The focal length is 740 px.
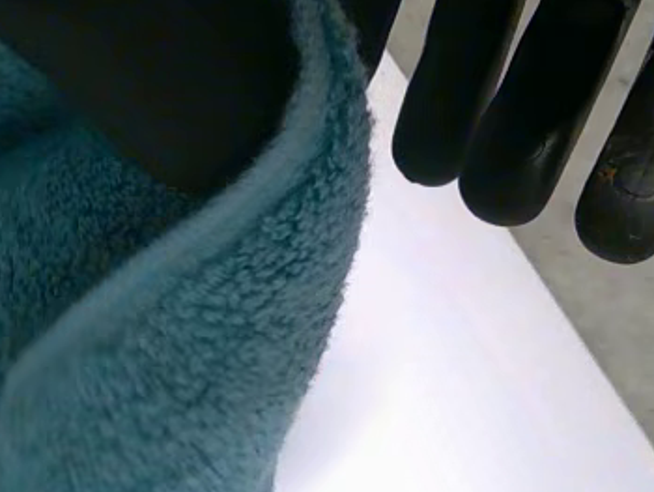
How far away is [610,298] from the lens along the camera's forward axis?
2.188 feet

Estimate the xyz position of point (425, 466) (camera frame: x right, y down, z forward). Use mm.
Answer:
(56, 125, 416)

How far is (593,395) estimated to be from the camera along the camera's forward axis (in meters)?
0.632

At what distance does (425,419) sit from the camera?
1.449 feet

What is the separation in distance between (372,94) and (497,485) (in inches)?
14.15

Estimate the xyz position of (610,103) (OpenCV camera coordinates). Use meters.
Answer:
(0.252, -0.127, 0.633)

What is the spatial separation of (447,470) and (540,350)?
21.4 cm

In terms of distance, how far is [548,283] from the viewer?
2.285 ft

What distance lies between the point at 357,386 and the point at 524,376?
197mm

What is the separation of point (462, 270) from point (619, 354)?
0.202m

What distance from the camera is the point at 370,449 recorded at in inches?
15.51

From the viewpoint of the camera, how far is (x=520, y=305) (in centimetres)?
62.7

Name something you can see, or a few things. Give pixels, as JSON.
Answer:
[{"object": "towel", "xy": [53, 380]}]

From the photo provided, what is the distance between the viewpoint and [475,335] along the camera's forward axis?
21.33 inches

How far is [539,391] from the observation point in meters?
0.561
